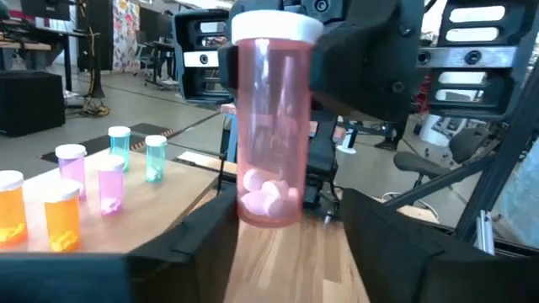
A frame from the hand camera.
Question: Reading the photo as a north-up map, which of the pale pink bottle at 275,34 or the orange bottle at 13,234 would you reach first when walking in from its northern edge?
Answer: the pale pink bottle

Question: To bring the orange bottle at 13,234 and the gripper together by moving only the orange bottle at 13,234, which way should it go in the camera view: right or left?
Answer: right

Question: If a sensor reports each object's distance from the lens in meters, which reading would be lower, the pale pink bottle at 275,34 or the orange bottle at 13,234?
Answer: the pale pink bottle

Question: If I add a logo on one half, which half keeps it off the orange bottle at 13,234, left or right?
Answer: right

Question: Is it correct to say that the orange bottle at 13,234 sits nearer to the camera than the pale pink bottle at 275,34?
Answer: no

